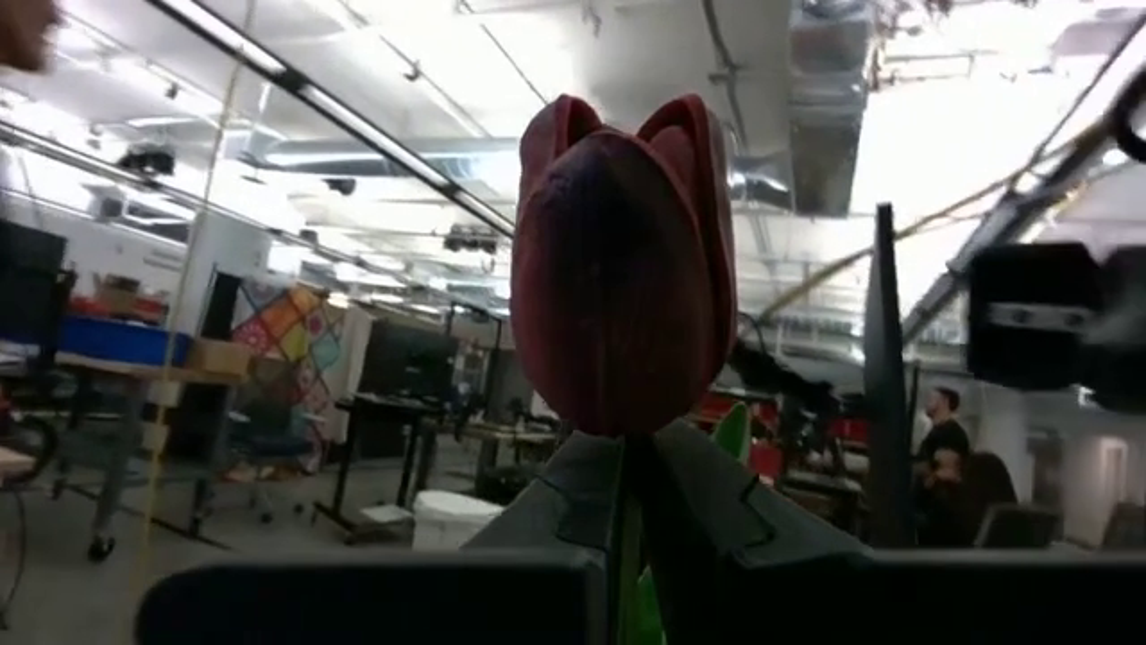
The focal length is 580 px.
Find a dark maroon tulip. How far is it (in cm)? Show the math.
Pixel: (622, 296)
Opposite edges: (623, 133), (623, 432)
Size in the image = 432 − 133 = 299 px
Physical size ≈ 4.0 cm
Distance from the camera = focal length × physical size / size in the image = 580 × 4.0 / 299 = 7.8 cm
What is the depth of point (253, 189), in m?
5.029
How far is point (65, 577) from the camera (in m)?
2.602
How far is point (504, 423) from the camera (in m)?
5.060
